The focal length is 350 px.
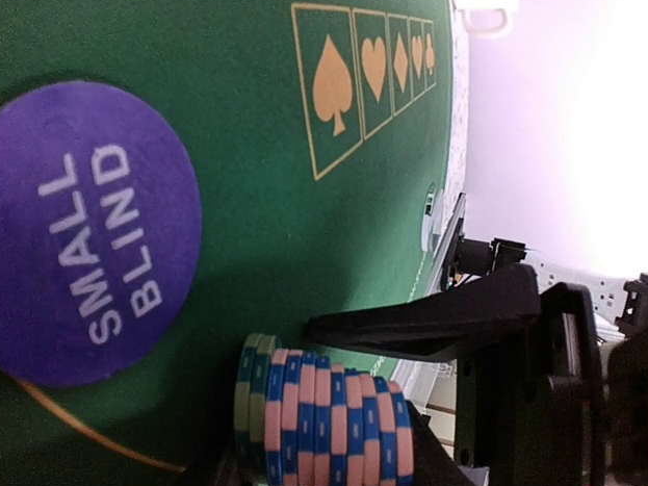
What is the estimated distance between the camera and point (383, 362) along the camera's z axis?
0.241m

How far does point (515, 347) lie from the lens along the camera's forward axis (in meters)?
0.118

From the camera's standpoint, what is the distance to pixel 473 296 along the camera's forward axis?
0.105 metres

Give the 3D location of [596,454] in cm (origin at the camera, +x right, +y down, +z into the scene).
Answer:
(8.4, 6.5, 7.3)

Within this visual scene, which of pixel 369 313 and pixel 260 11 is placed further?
pixel 369 313

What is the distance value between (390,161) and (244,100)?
0.391ft

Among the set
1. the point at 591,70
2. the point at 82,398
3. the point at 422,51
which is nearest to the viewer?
the point at 82,398

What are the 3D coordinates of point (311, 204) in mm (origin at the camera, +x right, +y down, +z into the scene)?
(-4, -12, 113)

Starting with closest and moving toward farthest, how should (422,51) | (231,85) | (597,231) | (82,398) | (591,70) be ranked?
(82,398) → (231,85) → (422,51) → (591,70) → (597,231)

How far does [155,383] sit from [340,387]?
0.127ft

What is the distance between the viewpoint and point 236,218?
8.1cm

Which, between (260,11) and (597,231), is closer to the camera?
(260,11)

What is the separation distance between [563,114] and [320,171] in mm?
720

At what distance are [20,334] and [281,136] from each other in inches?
2.99

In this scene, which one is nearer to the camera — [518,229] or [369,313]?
[369,313]

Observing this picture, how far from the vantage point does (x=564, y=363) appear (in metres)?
0.096

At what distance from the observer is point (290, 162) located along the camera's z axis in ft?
0.321

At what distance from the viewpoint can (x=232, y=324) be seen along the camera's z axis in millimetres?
85

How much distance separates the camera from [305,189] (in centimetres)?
10.8

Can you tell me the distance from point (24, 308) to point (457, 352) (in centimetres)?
13.2

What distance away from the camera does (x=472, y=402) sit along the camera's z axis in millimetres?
128

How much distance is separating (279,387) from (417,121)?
20.9 cm

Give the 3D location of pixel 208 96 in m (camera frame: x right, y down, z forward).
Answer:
(-0.024, -0.030, 0.066)
